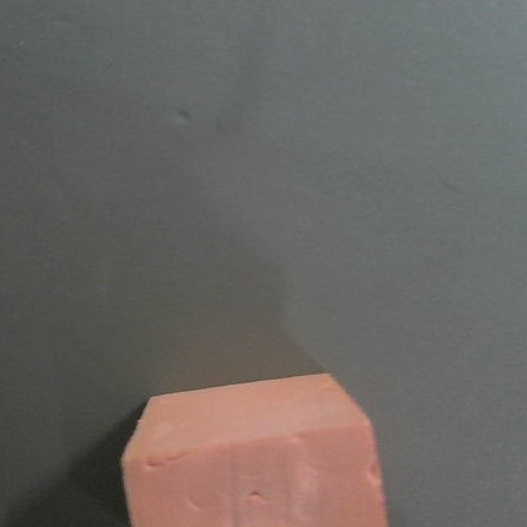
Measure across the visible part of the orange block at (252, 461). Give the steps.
Actual size ≈ 6.4 cm
Endpoints: (121, 461), (377, 461)
Size in the image = 377 - 121 = 256 px
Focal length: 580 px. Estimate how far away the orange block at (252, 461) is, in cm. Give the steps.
Depth = focal length · actual size / size in the image = 580 · 6.4 / 256 = 14.5 cm
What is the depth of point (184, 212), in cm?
19.8
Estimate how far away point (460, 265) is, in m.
0.199
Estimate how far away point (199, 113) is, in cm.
19.8
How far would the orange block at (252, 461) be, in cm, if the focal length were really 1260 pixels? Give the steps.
Depth = focal length · actual size / size in the image = 1260 · 6.4 / 256 = 31.5 cm
